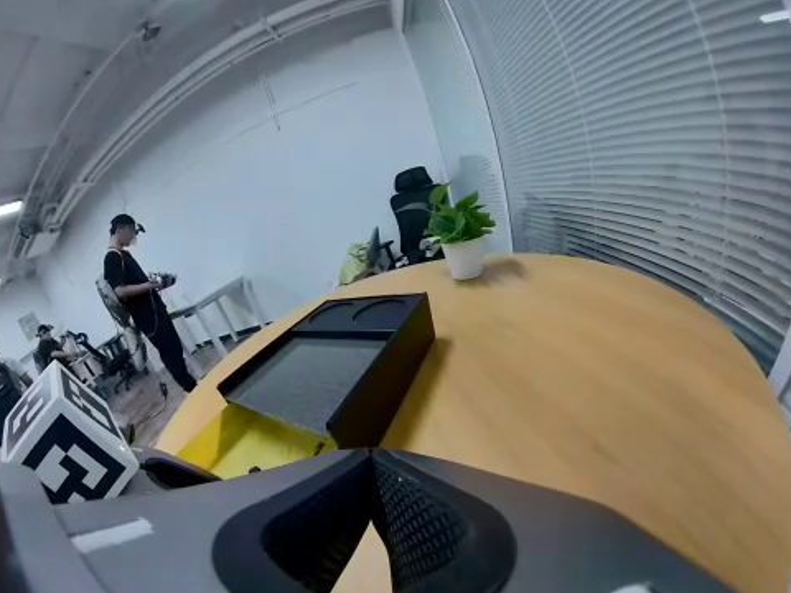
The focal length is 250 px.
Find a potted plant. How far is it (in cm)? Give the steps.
Pixel: (462, 226)
Edges: (440, 242), (486, 212)
Size in pixels = √((486 - 440)² + (242 - 212)²) = 55 px
Actual size ≈ 11.6 cm
Depth = focal length × actual size / size in pixels = 250 × 11.6 / 55 = 52.7 cm
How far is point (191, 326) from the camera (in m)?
3.094
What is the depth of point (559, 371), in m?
0.251
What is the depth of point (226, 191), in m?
2.271
